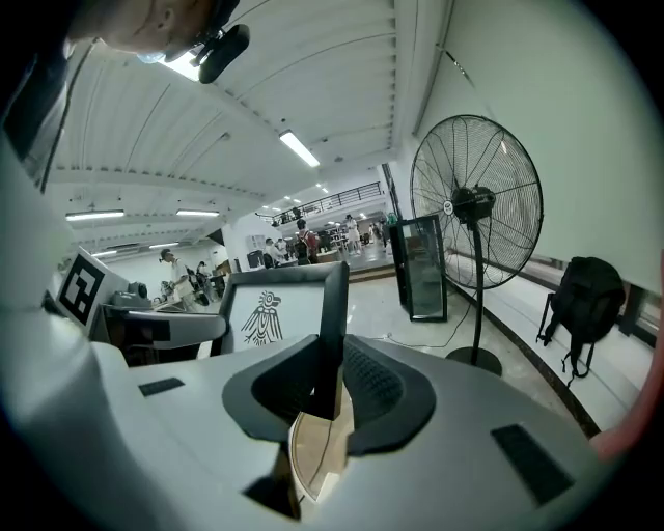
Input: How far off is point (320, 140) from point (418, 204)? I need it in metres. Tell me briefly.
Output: Roughly 2.13 metres.
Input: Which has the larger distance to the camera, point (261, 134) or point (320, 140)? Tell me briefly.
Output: Point (320, 140) is further away.
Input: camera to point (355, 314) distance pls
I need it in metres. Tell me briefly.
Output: 2.01 metres.
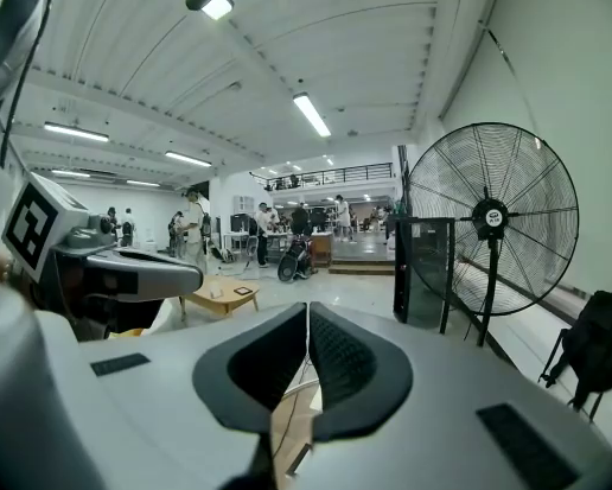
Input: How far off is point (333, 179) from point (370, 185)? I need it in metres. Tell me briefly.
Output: Roughly 1.02 metres.
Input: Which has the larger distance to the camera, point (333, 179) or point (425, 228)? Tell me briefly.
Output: Point (333, 179) is further away.
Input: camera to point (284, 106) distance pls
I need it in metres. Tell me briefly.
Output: 2.24 metres.
